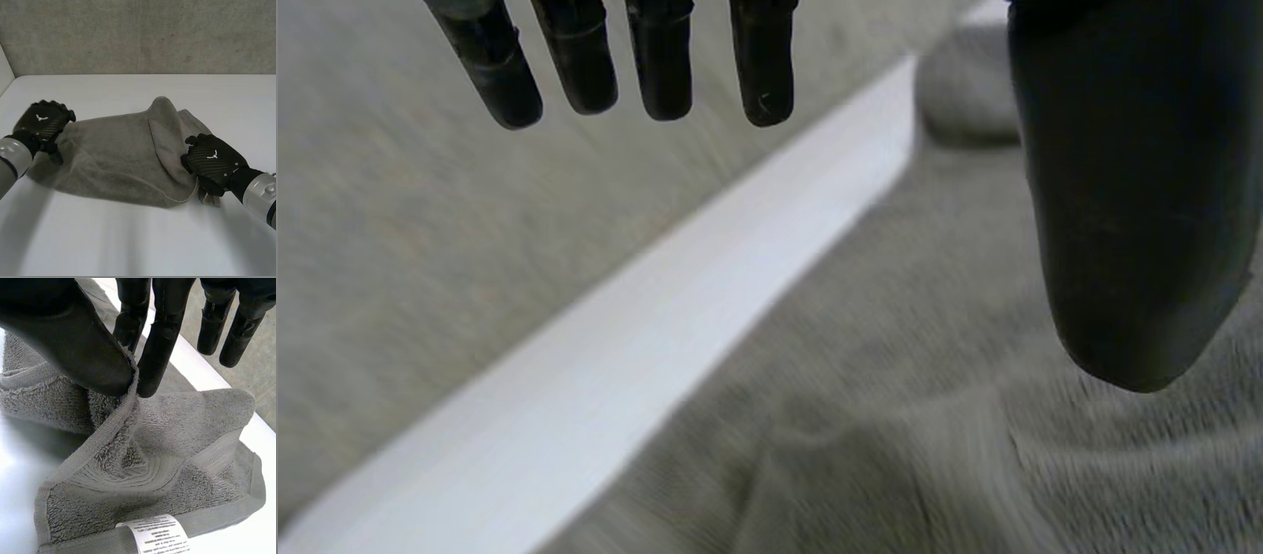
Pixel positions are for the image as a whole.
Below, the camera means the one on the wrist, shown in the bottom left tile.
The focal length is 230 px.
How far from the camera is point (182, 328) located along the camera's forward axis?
0.87 metres

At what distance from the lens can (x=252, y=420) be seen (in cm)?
58.9

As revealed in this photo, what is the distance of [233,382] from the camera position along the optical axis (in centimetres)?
71.4

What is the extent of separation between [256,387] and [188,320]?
0.37 metres

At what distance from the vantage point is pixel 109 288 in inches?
30.48

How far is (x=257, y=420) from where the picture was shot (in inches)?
24.12

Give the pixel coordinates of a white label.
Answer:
[156,533]

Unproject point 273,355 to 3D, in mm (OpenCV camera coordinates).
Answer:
(384, -172, 632)

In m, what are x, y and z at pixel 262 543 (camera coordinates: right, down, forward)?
(0.151, 0.155, 0.272)

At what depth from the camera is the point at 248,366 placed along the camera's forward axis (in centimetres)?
68.3

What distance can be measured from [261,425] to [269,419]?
0.178 feet

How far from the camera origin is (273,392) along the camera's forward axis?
628mm

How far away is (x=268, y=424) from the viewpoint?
63.5 cm

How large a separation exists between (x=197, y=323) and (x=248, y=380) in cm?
29.6
